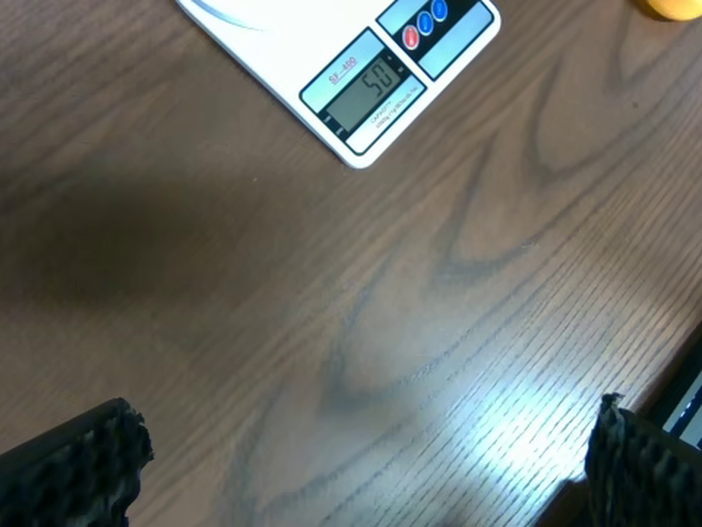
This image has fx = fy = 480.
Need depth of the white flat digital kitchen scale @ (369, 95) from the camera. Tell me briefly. Depth: 306 mm.
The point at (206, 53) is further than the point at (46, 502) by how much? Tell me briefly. About 245 mm further away.
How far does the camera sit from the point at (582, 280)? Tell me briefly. Around 323 mm.
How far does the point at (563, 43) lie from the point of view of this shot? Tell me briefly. Around 342 mm.
